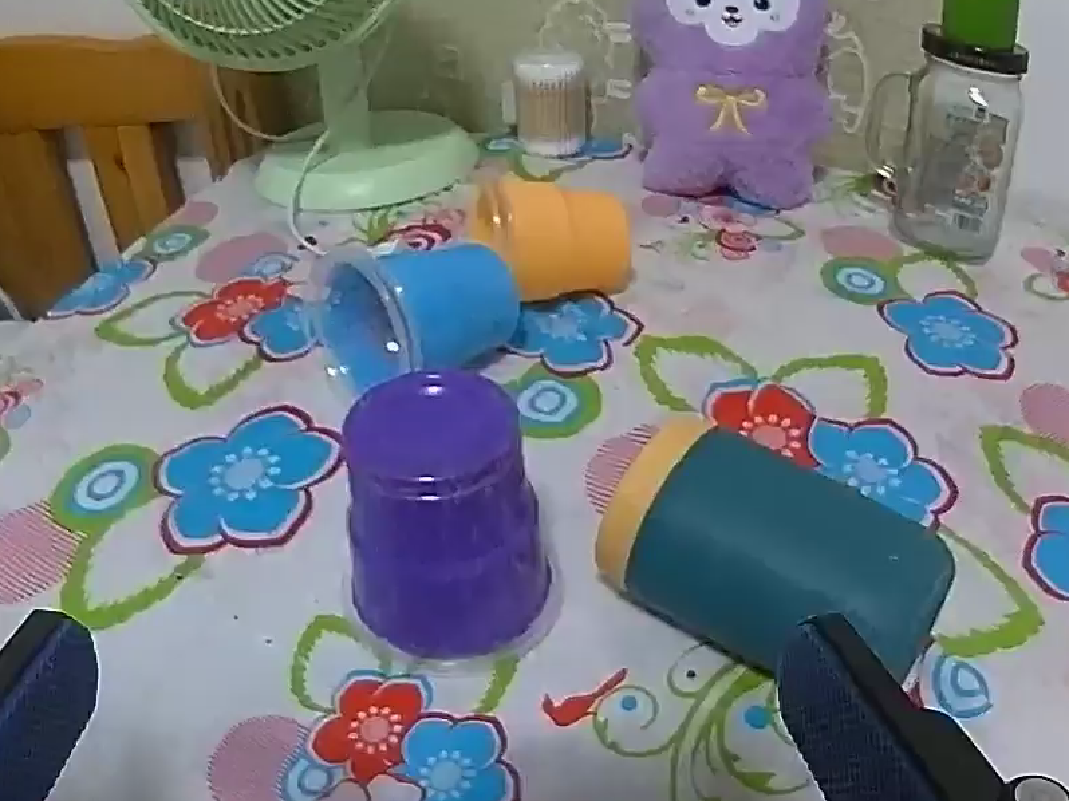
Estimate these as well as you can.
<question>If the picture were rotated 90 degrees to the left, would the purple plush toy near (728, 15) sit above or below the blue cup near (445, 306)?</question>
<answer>Above</answer>
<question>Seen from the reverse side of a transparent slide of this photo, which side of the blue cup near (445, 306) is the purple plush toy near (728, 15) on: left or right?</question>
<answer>Left</answer>
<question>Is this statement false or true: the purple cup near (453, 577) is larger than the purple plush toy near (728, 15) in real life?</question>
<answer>False</answer>
